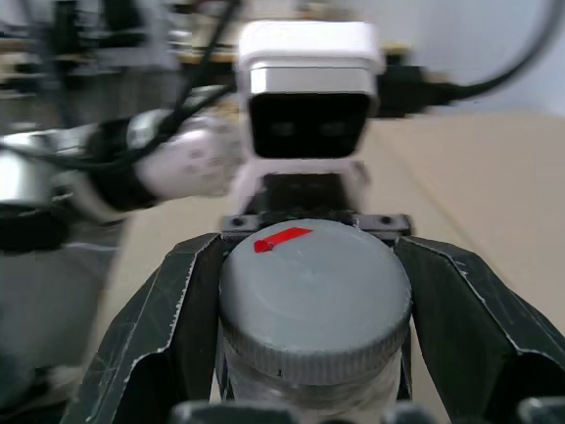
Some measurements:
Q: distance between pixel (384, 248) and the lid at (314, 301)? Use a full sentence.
The distance separating pixel (384, 248) and the lid at (314, 301) is roughly 1.0 inches.
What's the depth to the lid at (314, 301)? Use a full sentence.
The distance between the camera and the lid at (314, 301) comes out to 3.3 inches.
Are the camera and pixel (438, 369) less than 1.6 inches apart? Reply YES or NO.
NO
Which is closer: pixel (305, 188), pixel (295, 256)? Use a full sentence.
Of pixel (305, 188) and pixel (295, 256), the lower depth value goes to pixel (295, 256).
